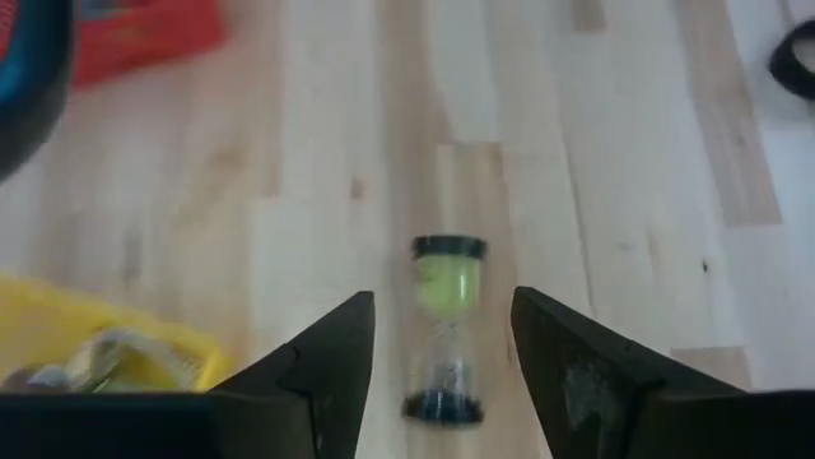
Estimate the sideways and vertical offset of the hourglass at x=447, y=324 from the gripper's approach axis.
Right: 13 millimetres, down: 86 millimetres.

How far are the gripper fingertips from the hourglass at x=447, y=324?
Approximately 153 millimetres.

